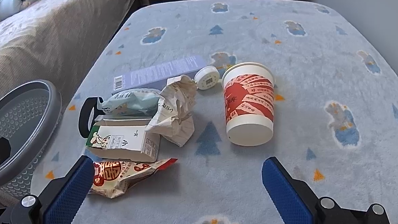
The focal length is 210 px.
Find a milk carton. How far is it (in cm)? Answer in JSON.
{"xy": [124, 141], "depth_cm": 24.2}
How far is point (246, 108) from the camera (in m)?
0.213
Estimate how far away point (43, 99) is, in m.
0.411
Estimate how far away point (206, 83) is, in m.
0.314
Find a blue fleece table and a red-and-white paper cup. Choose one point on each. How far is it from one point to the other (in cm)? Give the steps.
Blue fleece table: at (298, 62), depth ≈ 34.3 cm
Red-and-white paper cup: at (249, 103), depth ≈ 21.5 cm
Offset across the image ≈ 16.5 cm
Depth offset = 34.3 - 21.5 = 12.8 cm
Straight-line distance = √(offset across the image² + depth offset²) = √(16.5² + 12.8²) = 20.9 cm
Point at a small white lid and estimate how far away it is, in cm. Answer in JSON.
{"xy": [206, 78], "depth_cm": 30.5}
